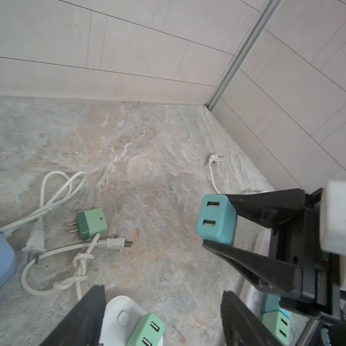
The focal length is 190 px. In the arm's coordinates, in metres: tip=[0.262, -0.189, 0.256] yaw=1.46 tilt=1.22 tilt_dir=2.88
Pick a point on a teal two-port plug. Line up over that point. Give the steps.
Teal two-port plug: pixel (216, 221)
Going straight down, the gripper lands at: (92, 344)
Offset right in the picture ≈ 0.068 m
Offset up in the picture ≈ 0.070 m
Picture right, in the arm's axes = (cos(yaw), sin(yaw)) = (cos(1.46), sin(1.46)) = (0.111, 0.994)
Picture up, in the arm's axes = (-sin(yaw), cos(yaw)) = (-0.994, 0.111)
Move = offset right × picture right + offset up × picture up = 0.068 × (0.111, 0.994) + 0.070 × (-0.994, 0.111) = (-0.062, 0.075) m
Target = tip + move = (0.262, -0.189) + (-0.062, 0.075) = (0.200, -0.114) m
Length of the move = √((-0.062)² + 0.075²) = 0.097 m
Lined up before the move (within 0.02 m)? 0.097 ≥ 0.02, so no
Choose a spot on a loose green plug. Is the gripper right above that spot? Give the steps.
Loose green plug: pixel (91, 224)
Going straight down, the gripper lands at: (92, 344)
Offset right in the picture ≈ -0.039 m
Offset up in the picture ≈ 0.150 m
Picture right, in the arm's axes = (cos(yaw), sin(yaw)) = (cos(1.46), sin(1.46)) = (0.111, 0.994)
Picture up, in the arm's axes = (-sin(yaw), cos(yaw)) = (-0.994, 0.111)
Move = offset right × picture right + offset up × picture up = -0.039 × (0.111, 0.994) + 0.150 × (-0.994, 0.111) = (-0.153, -0.022) m
Target = tip + move = (0.262, -0.189) + (-0.153, -0.022) = (0.109, -0.211) m
Length of the move = √((-0.153)² + (-0.022)²) = 0.155 m
Lined up (within 0.02 m)? 0.155 ≥ 0.02, so no
